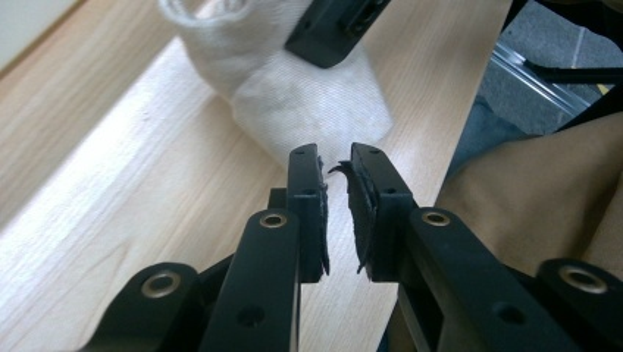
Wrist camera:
| straight-line distance the tan sleeve at (x=531, y=198) to the surface at (x=8, y=115) | 292 millimeters |
| the surface at (x=49, y=195) to the surface at (x=40, y=324) straight line | 52 millimeters |
| depth reading for the tan sleeve at (x=531, y=198) | 210 millimeters |
| farther one between the surface at (x=522, y=154) and the surface at (x=49, y=195) | the surface at (x=522, y=154) |
| estimated depth of the surface at (x=440, y=241) | 63 millimeters |
| the surface at (x=397, y=18) → the surface at (x=440, y=241) length | 191 millimeters |
| the surface at (x=8, y=115) camera depth | 140 millimeters |
